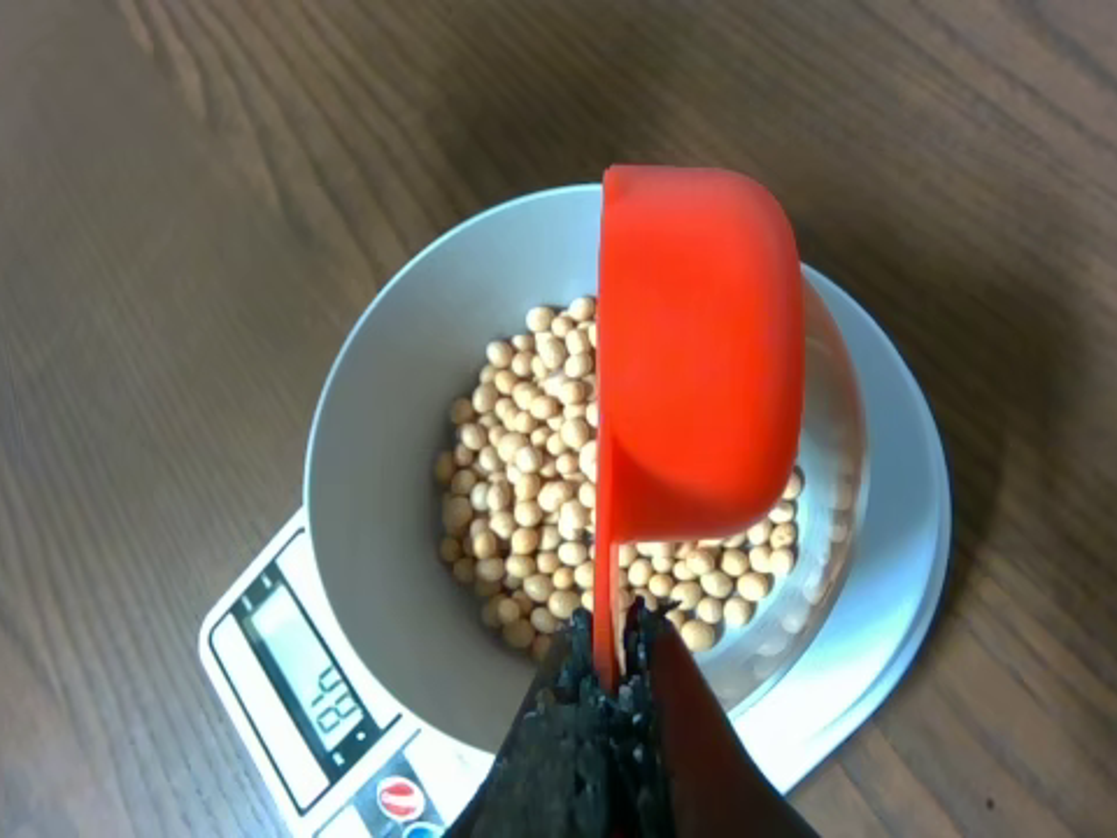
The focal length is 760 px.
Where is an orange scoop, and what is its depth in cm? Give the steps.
Location: (701, 271)
Edge pixels: (601, 426), (799, 429)
Apparent size = sqrt((799 - 601)**2 + (429 - 426)**2) = 198 px
Actual size ~ 2.7 cm
Depth = focal length * actual size / apparent size = 760 * 2.7 / 198 = 10.4 cm
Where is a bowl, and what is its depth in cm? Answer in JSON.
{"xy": [510, 264], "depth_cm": 18.3}
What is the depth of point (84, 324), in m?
0.32
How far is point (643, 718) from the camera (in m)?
0.07
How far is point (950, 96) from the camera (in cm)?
23.5
